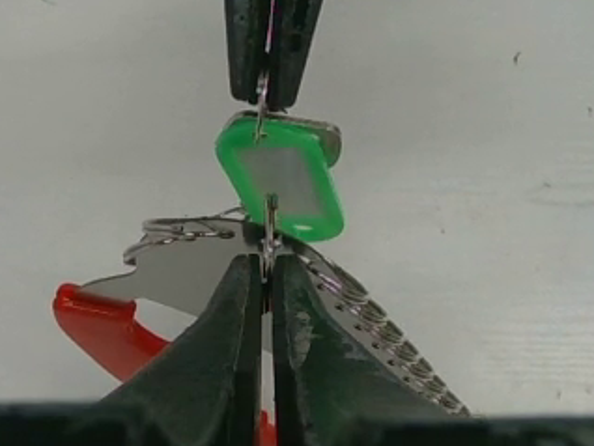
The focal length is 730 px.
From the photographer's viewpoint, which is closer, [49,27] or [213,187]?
[213,187]

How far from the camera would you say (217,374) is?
8.7 cm

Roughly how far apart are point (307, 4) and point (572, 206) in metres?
0.20

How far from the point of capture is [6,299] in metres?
0.30

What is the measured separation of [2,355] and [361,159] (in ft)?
0.54

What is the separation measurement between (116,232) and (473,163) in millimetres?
150

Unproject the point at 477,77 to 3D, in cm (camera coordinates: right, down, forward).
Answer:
(7.8, -6.3, 31.3)

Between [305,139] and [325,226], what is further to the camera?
[325,226]

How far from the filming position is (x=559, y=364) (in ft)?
0.85

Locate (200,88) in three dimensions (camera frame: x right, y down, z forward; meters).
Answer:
(-0.044, -0.062, 0.332)

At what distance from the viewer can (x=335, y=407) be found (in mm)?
77

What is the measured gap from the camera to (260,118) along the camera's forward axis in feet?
0.44

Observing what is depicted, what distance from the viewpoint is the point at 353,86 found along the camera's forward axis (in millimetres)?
321

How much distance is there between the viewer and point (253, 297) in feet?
0.39

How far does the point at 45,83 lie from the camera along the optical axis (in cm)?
34.8

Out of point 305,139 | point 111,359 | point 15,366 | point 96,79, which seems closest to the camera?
point 305,139

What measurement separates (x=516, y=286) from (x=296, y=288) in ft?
0.56

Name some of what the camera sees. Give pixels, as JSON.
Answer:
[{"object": "keyring", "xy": [264, 236]}]
